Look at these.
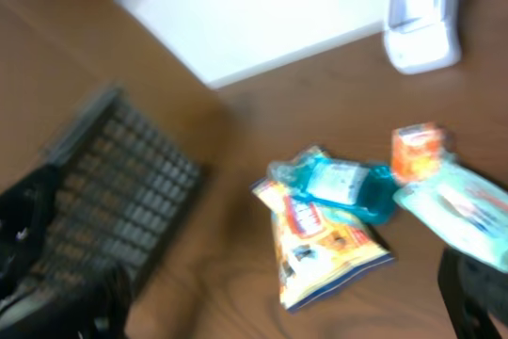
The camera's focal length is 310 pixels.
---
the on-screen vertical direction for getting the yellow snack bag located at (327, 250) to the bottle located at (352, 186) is up
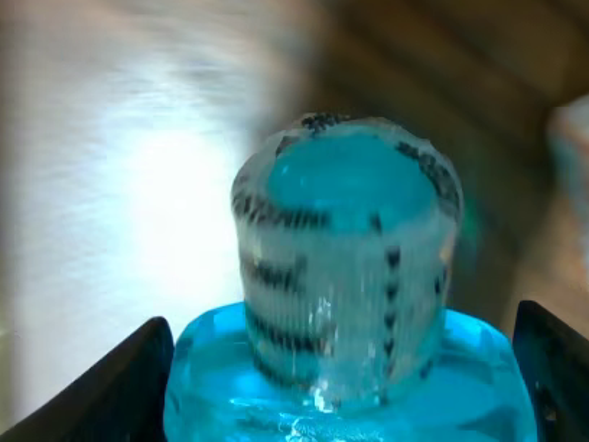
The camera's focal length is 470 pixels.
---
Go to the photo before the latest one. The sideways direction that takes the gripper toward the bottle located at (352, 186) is right.
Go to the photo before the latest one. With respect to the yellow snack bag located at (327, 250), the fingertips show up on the left side of the frame.
